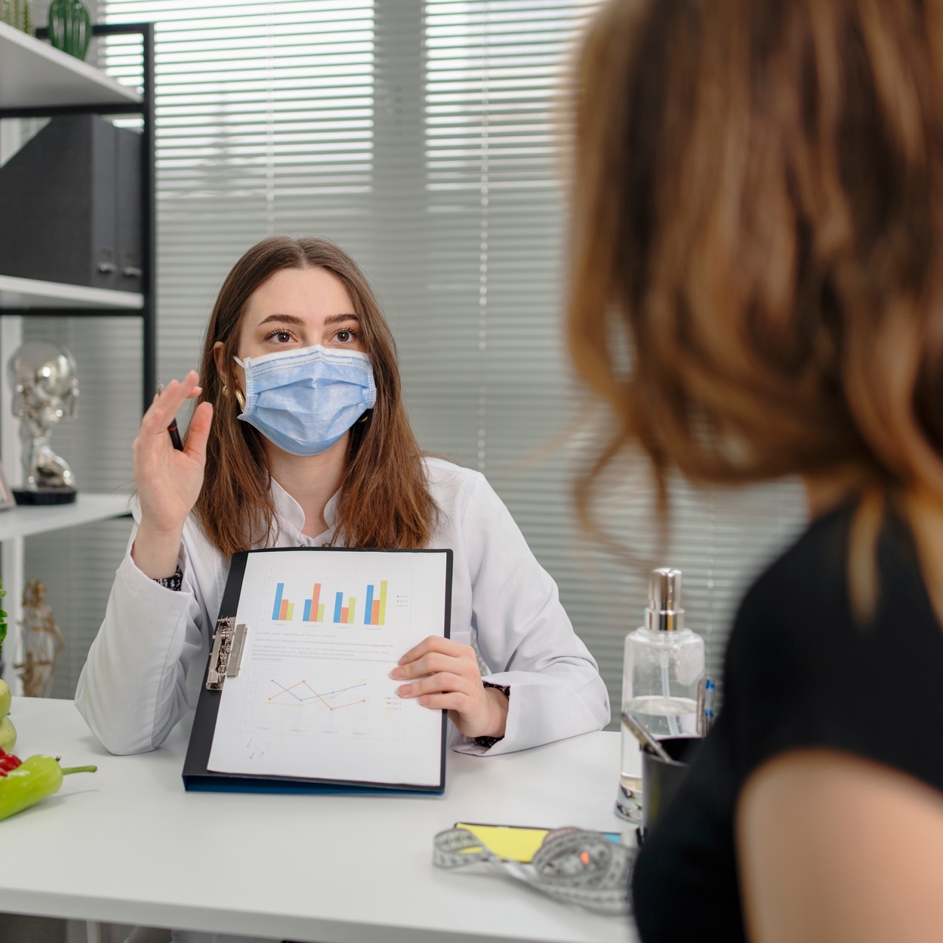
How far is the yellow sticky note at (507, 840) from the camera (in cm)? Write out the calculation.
Opposite edges: (455, 826), (548, 833)
True size ≈ 9.7 cm
Size in pixels = √((548 − 455)² + (833 − 826)²) = 93 px
Focal length ≈ 1080 px
Distance = focal length × true size / size in pixels = 1080 × 9.7 / 93 = 112.6 cm
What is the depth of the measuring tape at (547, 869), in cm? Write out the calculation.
Opposite edges: (433, 845), (630, 881)
True size ≈ 19.2 cm
Size in pixels = √((630 − 433)² + (881 − 845)²) = 200 px
Distance = focal length × true size / size in pixels = 1080 × 19.2 / 200 = 103.7 cm
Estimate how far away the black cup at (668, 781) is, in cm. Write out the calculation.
Opposite edges: (695, 736), (646, 831)
True size ≈ 10.2 cm
Size in pixels = √((695 − 646)² + (831 − 736)²) = 107 px
Distance = focal length × true size / size in pixels = 1080 × 10.2 / 107 = 103.0 cm
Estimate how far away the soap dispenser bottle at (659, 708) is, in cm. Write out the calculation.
Opposite edges: (653, 570), (640, 824)
True size ≈ 29.4 cm
Size in pixels = √((653 − 640)² + (824 − 570)²) = 254 px
Distance = focal length × true size / size in pixels = 1080 × 29.4 / 254 = 125.0 cm
